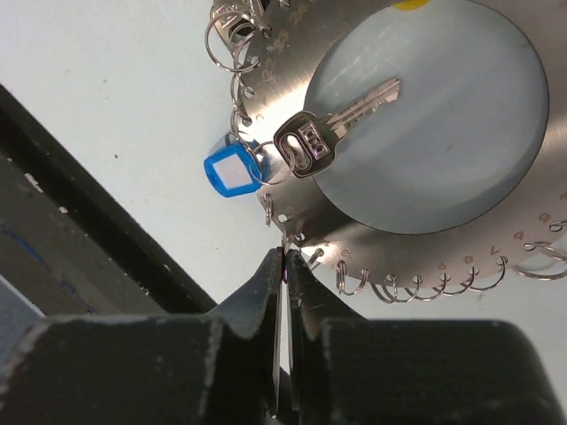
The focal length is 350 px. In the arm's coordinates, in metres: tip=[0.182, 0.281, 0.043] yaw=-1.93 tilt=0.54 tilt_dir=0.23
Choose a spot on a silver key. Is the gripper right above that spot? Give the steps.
Silver key: at (307, 136)
Where the gripper would land: (299, 230)
Error right in the picture ≈ 0.006 m
Error up in the picture ≈ 0.047 m
Picture right, in the arm's axes = (cos(yaw), sin(yaw)) = (cos(-1.93), sin(-1.93)) = (-0.352, -0.936)
Picture up, in the arm's axes = (-sin(yaw), cos(yaw)) = (0.936, -0.352)
Move = error right × picture right + error up × picture up = 0.006 × (-0.352, -0.936) + 0.047 × (0.936, -0.352) = (0.042, -0.022) m
Target = tip + move = (0.182, 0.281) + (0.042, -0.022) = (0.224, 0.259) m
Length of the move = √(0.042² + (-0.022)²) = 0.047 m
Lined up (within 0.02 m)? 0.047 ≥ 0.02, so no
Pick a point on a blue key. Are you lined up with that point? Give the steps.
Blue key: at (231, 168)
Where the gripper would land: (299, 230)
Error right in the picture ≈ -0.031 m
Error up in the picture ≈ 0.029 m
Picture right, in the arm's axes = (cos(yaw), sin(yaw)) = (cos(-1.93), sin(-1.93)) = (-0.352, -0.936)
Picture up, in the arm's axes = (-sin(yaw), cos(yaw)) = (0.936, -0.352)
Move = error right × picture right + error up × picture up = -0.031 × (-0.352, -0.936) + 0.029 × (0.936, -0.352) = (0.038, 0.019) m
Target = tip + move = (0.182, 0.281) + (0.038, 0.019) = (0.220, 0.300) m
Length of the move = √(0.038² + 0.019²) = 0.042 m
Lined up (within 0.02 m)? 0.042 ≥ 0.02, so no
